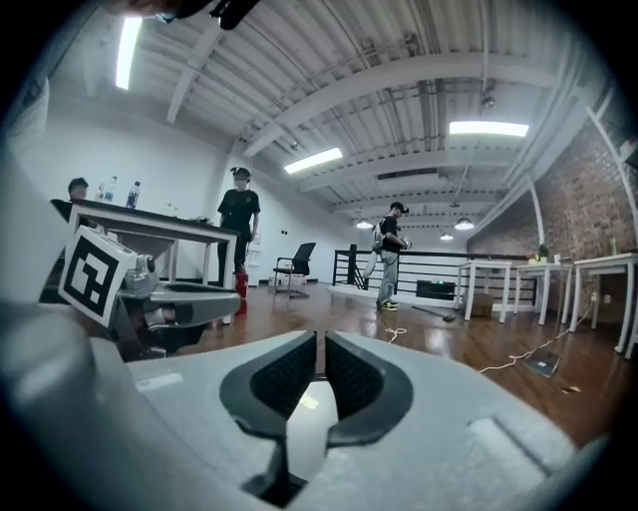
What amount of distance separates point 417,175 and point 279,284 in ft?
13.136

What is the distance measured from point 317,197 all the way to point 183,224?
4.441 metres

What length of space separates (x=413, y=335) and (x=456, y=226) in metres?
3.863

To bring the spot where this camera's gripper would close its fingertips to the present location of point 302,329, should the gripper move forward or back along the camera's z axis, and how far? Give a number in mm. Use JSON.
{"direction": "forward", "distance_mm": 1056}

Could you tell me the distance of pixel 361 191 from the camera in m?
4.349

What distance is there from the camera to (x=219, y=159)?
7.319 ft

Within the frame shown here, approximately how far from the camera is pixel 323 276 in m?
5.277

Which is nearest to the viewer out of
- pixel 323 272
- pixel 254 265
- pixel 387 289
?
pixel 387 289

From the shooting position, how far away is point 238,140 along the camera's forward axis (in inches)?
91.25

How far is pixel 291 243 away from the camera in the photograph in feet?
13.186

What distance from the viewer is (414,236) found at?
5.398 metres

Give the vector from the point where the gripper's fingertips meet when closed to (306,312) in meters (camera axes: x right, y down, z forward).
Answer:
(-0.165, 0.584, 1.517)

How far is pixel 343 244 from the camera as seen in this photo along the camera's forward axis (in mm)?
6175

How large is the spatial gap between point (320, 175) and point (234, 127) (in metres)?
2.286

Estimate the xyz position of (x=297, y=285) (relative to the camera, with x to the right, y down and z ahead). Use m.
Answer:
(-0.604, 0.737, 3.668)

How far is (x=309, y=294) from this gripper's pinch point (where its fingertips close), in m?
2.688

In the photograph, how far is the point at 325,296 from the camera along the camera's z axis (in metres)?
2.665

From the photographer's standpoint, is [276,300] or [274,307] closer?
[274,307]

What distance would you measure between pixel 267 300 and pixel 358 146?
3.233 m

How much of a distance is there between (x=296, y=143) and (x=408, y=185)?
2.639 meters

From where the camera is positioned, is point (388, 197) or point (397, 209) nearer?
point (397, 209)

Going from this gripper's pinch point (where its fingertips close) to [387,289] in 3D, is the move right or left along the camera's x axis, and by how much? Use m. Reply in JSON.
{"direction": "right", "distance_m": 0.913}

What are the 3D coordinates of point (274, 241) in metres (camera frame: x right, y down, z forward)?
(-1.156, -0.378, 3.562)

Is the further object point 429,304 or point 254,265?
point 254,265

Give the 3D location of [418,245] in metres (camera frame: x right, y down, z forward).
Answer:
(3.813, -0.453, 5.319)

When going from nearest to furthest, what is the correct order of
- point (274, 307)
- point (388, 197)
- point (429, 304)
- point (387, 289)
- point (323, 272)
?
point (274, 307) → point (387, 289) → point (429, 304) → point (388, 197) → point (323, 272)

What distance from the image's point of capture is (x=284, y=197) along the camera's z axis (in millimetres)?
3693
